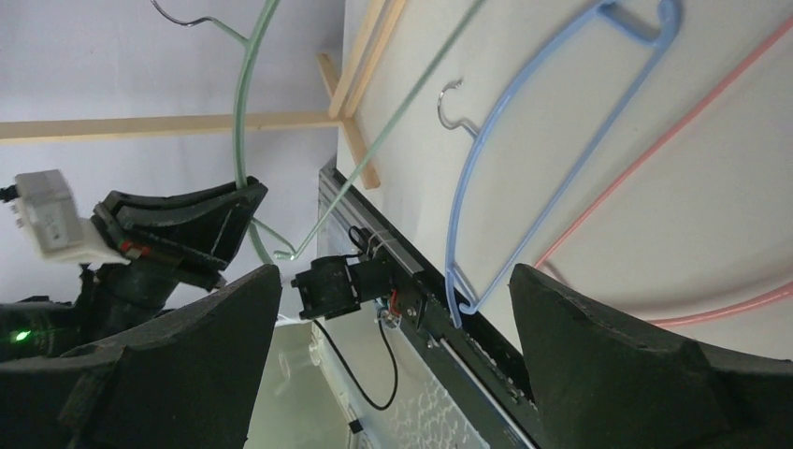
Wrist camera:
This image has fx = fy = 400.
fingertip advance needed to reach the metal hook near (464, 122): 11.3 in
the metal hook near (464, 122) L-R distance from jaws: right by 2.9 in
